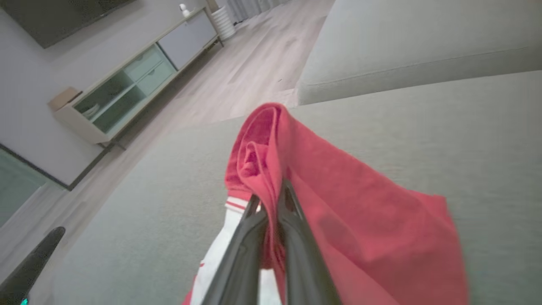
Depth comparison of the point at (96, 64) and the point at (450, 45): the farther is the point at (96, 64).
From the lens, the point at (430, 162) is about 0.22 m away.
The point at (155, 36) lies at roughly 2.32 m from the camera.
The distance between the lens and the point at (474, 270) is 0.15 m.
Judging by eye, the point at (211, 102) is 1.65 m from the camera.
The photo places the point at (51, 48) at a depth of 1.59 m.
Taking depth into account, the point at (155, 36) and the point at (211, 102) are 1.46 m apart.
